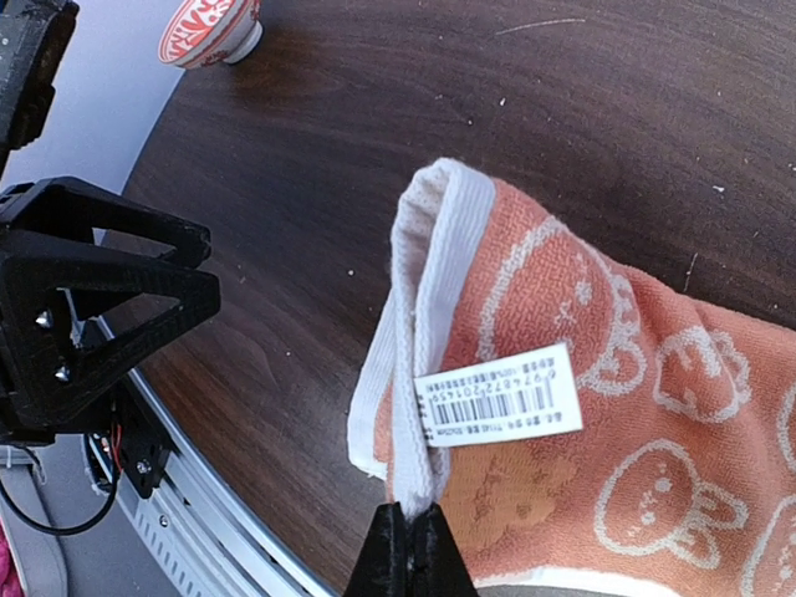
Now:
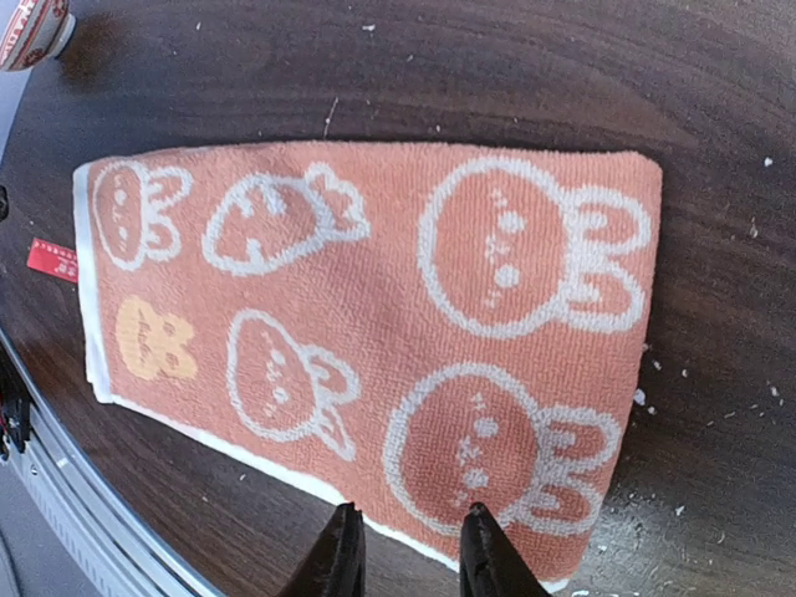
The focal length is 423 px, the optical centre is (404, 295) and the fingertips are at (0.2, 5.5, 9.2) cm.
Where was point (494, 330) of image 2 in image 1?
out of view
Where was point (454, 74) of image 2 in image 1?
[787, 260]
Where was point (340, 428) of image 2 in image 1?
[709, 545]
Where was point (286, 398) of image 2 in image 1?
[653, 520]
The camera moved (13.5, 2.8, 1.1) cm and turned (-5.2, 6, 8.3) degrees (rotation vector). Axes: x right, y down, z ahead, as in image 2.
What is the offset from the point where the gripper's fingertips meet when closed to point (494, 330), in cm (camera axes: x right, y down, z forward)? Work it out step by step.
Match in image 1: out of view, so can't triangulate
Depth by eye ≈ 11.4 cm
Right of the camera = (x - centre x) × depth / focal length = (494 - 404) × 11.4 / 423 = 2.4 cm
Down from the camera = (y - centre y) × depth / focal length = (330 - 295) × 11.4 / 423 = 0.9 cm
From the fingertips = (right, down, depth) - fingertips = (2.4, 0.9, 11.4) - (0.2, 5.5, 9.2) = (2.2, -4.6, 2.2) cm
If I closed now, would that point be between the fingertips? no
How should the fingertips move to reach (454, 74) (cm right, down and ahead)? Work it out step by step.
Match in image 1: (787, 260)
Lens distortion: too large to triangulate
Depth by eye ≈ 13.8 cm
Right of the camera ≈ 1.8 cm
Down from the camera ≈ -8.0 cm
From the fingertips = (right, down, depth) - fingertips = (1.8, -8.0, 13.8) - (0.2, 5.5, 9.2) = (1.6, -13.5, 4.6) cm
If I closed now, would that point be between the fingertips? no
